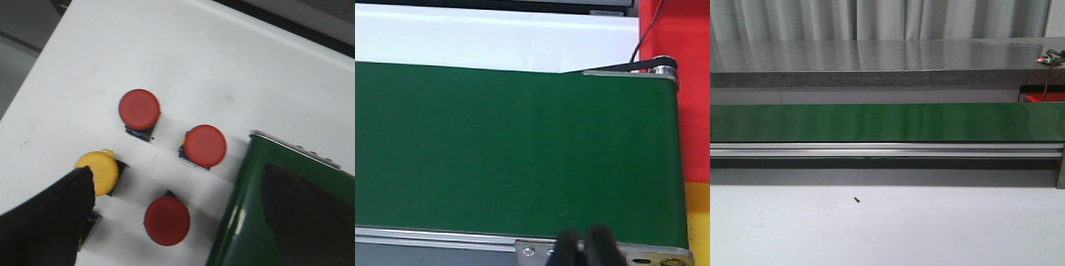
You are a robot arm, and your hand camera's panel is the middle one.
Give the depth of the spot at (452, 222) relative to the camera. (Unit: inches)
12.7

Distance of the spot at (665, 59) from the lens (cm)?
39.9

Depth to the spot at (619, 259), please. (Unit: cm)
9.4

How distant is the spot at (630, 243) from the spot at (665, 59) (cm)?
17.3

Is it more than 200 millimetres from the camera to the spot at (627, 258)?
Yes.

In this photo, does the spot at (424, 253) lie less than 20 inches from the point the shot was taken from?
Yes.

